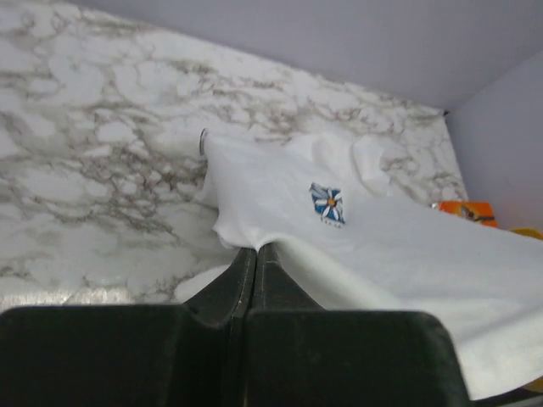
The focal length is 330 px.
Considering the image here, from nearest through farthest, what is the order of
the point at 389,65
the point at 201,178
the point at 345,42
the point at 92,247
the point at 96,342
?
1. the point at 96,342
2. the point at 92,247
3. the point at 201,178
4. the point at 345,42
5. the point at 389,65

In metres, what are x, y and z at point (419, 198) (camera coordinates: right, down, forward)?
(0.344, -0.021, 0.780)

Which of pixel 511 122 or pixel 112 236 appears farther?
pixel 511 122

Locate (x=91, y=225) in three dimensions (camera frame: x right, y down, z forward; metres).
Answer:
(-0.259, 0.026, 0.468)

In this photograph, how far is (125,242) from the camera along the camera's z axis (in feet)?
1.572

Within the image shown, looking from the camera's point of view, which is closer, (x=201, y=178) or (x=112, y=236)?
(x=112, y=236)

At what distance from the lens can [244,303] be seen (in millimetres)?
82

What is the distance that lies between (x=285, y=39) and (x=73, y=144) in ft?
1.528

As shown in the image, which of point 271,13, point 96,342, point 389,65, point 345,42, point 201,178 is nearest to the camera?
point 96,342

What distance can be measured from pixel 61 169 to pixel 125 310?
537 millimetres

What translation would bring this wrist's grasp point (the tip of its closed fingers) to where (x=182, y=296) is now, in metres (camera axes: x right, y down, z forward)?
(-0.126, 0.110, 0.333)

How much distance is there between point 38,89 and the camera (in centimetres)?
50.6

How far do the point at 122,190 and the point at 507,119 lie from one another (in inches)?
36.22

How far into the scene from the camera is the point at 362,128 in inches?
30.97

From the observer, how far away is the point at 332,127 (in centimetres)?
74.4

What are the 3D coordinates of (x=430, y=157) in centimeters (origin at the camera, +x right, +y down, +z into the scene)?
(40.8, -13.1, 85.9)

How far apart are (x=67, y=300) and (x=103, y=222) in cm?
11.3

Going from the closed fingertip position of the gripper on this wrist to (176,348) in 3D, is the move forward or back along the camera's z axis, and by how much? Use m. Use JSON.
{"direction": "back", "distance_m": 0.113}

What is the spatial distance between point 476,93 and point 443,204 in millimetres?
379

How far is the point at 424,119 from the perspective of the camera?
910 millimetres

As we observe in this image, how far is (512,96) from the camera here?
2.744ft

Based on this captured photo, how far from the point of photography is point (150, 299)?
466mm

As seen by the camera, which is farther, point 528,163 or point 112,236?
point 528,163

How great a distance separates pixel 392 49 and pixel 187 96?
0.476 m

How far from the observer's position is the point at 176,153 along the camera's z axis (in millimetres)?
564

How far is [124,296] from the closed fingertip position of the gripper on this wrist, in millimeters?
379

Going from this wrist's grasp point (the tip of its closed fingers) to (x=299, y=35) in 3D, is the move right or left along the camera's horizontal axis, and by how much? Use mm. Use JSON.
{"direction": "right", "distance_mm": 60}
